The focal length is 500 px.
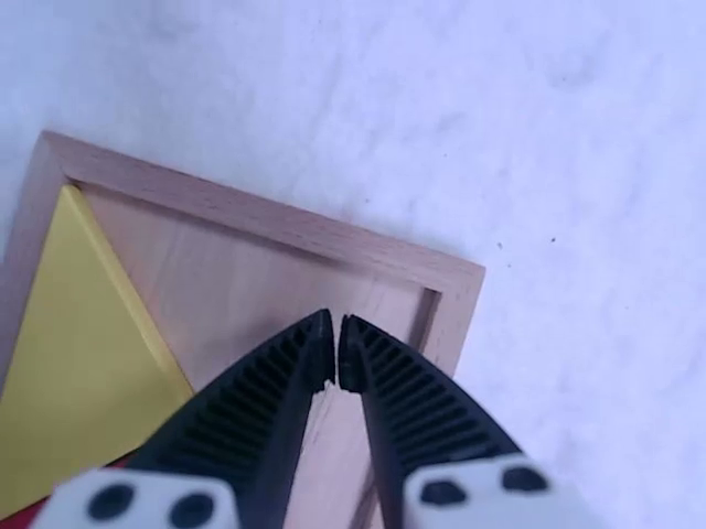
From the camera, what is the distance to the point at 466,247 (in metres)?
0.142

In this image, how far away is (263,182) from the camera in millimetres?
139

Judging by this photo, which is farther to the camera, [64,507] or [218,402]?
[218,402]

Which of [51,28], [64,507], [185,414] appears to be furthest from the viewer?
[51,28]

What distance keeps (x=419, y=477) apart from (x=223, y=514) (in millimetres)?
28

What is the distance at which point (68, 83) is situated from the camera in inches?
5.32

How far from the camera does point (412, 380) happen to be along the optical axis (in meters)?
0.099

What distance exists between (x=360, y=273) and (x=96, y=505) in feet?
0.279

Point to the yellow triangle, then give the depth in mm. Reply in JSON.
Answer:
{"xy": [77, 353], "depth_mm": 135}

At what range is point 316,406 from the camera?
5.57 inches

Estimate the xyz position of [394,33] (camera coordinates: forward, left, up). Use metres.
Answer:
(0.138, -0.008, 0.064)

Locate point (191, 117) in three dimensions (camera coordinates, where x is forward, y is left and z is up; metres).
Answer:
(0.137, 0.048, 0.041)

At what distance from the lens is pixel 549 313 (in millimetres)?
144

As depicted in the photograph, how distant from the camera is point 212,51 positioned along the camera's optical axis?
136 millimetres

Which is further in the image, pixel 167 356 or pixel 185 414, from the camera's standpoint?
pixel 167 356

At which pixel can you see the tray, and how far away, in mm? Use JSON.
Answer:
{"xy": [265, 226], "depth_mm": 137}

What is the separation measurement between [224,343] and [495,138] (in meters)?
0.096

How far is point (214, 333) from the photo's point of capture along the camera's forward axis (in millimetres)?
139

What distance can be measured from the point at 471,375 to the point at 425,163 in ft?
0.204
